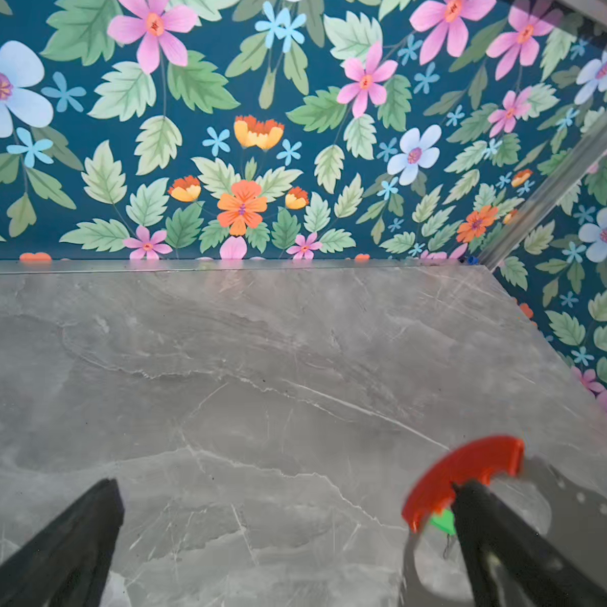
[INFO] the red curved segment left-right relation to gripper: Right
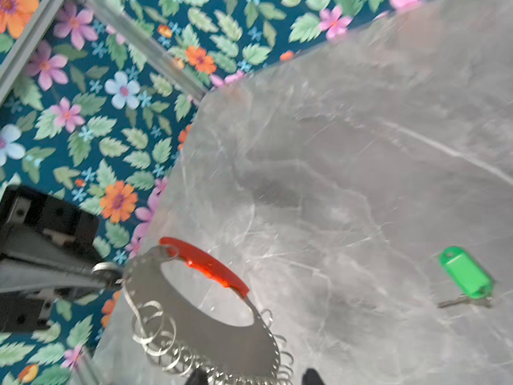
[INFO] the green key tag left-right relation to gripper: Right
